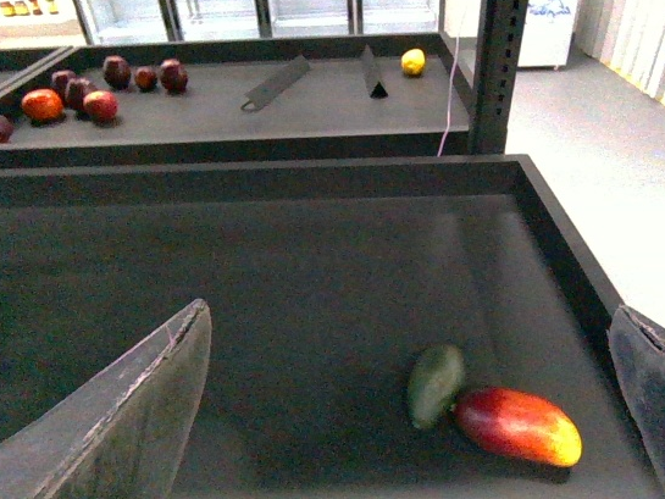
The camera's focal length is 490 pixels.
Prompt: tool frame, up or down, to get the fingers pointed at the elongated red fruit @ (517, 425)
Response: down

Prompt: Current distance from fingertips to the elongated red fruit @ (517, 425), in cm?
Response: 42.3

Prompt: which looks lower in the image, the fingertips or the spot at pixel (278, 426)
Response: the spot at pixel (278, 426)

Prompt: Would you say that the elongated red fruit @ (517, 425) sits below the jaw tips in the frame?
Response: yes

